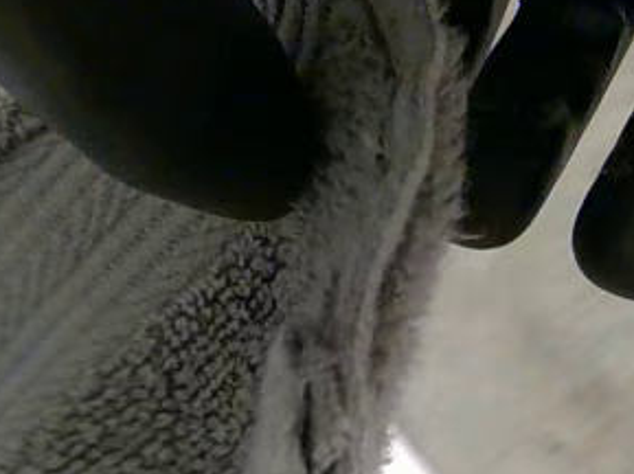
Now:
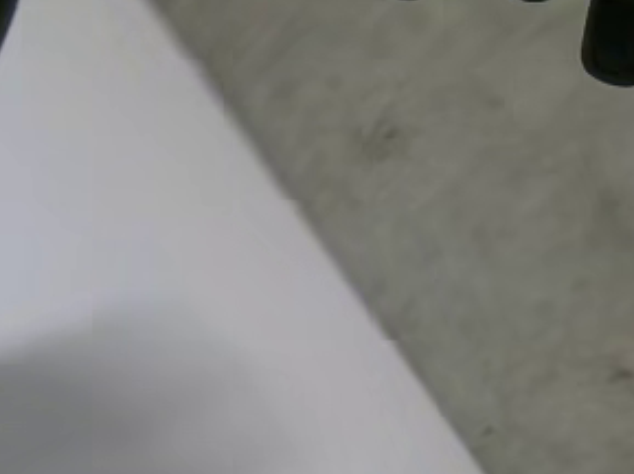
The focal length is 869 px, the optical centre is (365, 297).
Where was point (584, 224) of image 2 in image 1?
[519, 344]
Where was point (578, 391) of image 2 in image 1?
[528, 460]
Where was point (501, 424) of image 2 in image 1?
out of view
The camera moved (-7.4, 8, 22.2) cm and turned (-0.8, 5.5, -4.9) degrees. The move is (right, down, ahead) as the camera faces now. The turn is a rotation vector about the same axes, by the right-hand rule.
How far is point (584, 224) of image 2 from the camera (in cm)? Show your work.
Match in image 1: (519, 344)
Lens distortion: small
Corrected for the turn = (519, 344) rotated by (0.8, -5.5, 4.9) degrees = (430, 341)
Shift in x = 430 − 584 = -154 px
Pixels from centre = 430 − 365 = 65 px
Depth = (focal length × move right − pixels from centre × move ahead) ÷ shift = (869 × (-7.4) − 65 × 22.2) ÷ (-154) = (-6430.6 − 1443) ÷ (-154) = -7873.6 ÷ (-154) = 51.1 cm
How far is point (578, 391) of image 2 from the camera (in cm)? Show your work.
Match in image 1: (528, 460)
Lens distortion: small
Corrected for the turn = (528, 460) rotated by (0.8, -5.5, 4.9) degrees = (429, 455)
Shift in x = 429 − 578 = -149 px
Pixels from centre = 429 − 365 = 64 px
Depth = (focal length × move right − pixels from centre × move ahead) ÷ shift = (869 × (-7.4) − 64 × 22.2) ÷ (-149) = (-6430.6 − 1420.8) ÷ (-149) = -7851.4 ÷ (-149) = 52.7 cm
